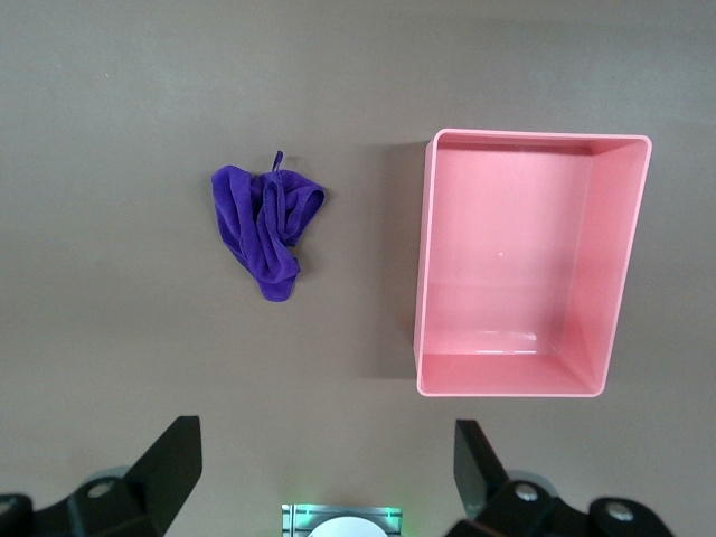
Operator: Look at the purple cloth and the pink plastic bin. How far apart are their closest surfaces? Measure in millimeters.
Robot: 124
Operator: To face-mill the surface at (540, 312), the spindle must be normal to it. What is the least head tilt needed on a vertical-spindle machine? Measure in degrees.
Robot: 1
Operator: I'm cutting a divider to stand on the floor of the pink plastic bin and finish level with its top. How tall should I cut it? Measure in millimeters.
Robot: 94
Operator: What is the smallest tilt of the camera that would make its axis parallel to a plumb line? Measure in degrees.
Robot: 15
